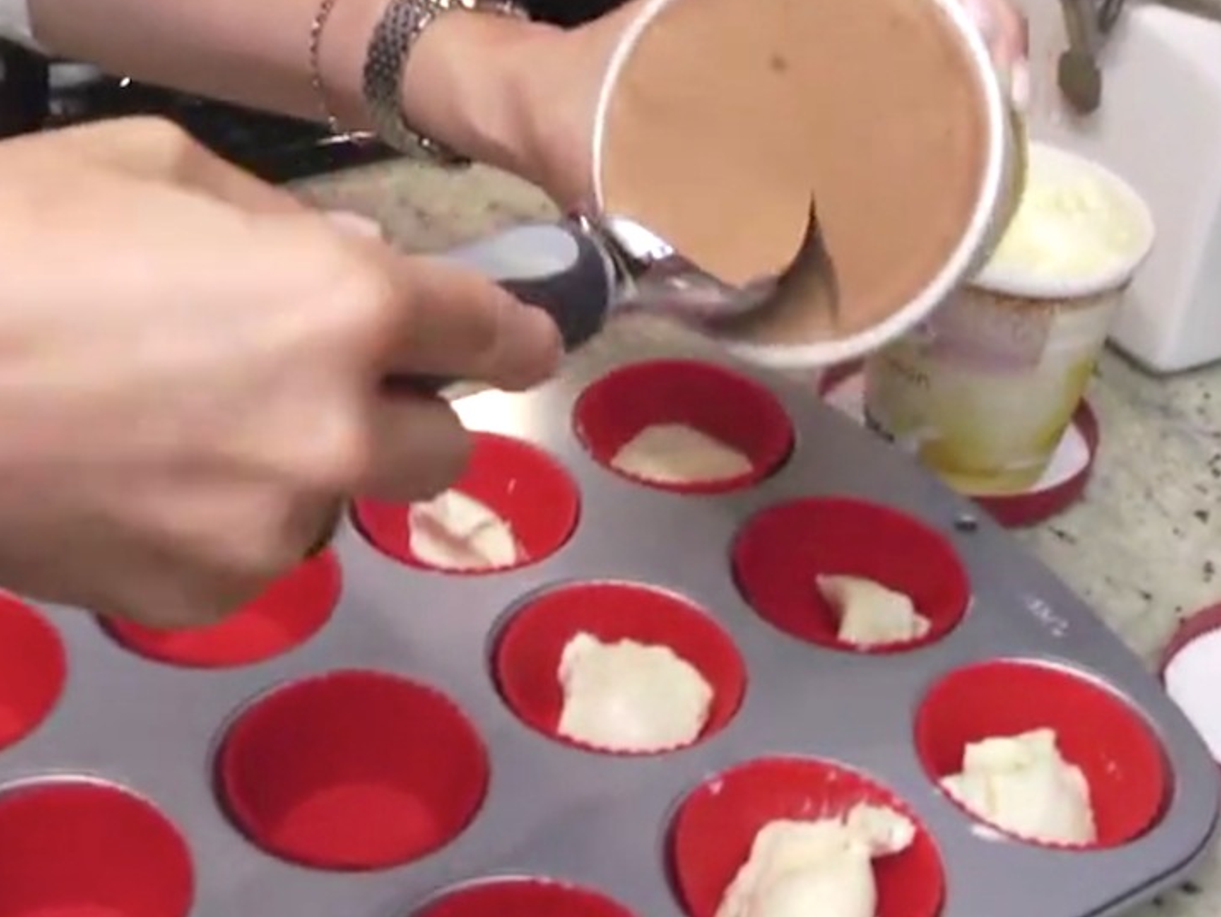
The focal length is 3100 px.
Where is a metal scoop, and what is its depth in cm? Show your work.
Position in the image: (606, 272)
Edge pixels: (448, 252), (765, 298)
Span in the image = √((765 − 448)² + (298 − 252)²) = 320 px
Real span ≈ 7.5 cm
Depth = focal length × real span ÷ span in the image = 3100 × 7.5 ÷ 320 = 72.7 cm
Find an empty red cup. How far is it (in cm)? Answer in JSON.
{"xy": [47, 893], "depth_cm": 80.7}
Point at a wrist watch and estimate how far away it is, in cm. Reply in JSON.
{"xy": [401, 47], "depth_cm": 84.6}
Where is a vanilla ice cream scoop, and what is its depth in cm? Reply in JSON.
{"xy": [813, 887], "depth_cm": 78.6}
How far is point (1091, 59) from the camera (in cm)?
95.2
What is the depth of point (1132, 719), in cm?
82.4
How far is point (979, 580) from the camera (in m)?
0.864
